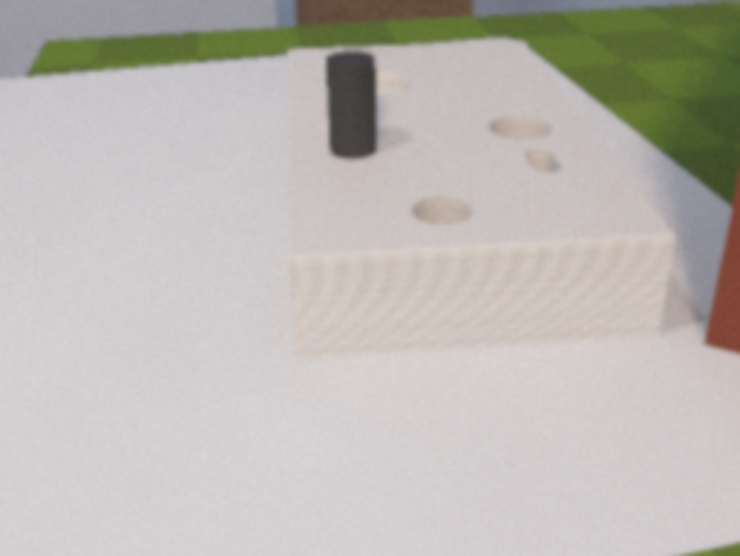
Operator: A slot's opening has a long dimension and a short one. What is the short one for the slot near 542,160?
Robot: About 1.0 cm.
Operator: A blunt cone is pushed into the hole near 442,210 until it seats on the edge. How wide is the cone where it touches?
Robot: About 1.9 cm.
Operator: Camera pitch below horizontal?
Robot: About 32°.
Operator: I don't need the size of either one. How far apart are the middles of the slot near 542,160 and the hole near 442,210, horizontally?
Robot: About 5.0 cm.
